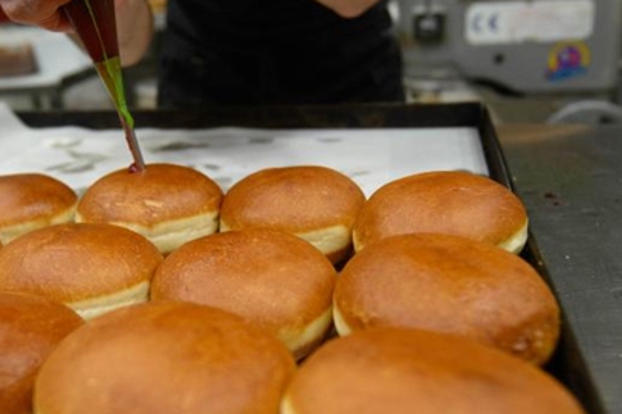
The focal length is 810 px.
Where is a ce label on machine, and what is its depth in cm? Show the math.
Location: (529, 20)
Edge pixels: (465, 25), (595, 16)
Apparent size = sqrt((595 - 465)^2 + (25 - 16)^2) = 130 px
Real size: about 14.6 cm
Distance from the camera = focal length * real size / apparent size = 810 * 14.6 / 130 = 91.0 cm
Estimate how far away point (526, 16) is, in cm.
90.2
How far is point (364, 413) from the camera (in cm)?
22.6
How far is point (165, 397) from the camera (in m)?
0.244
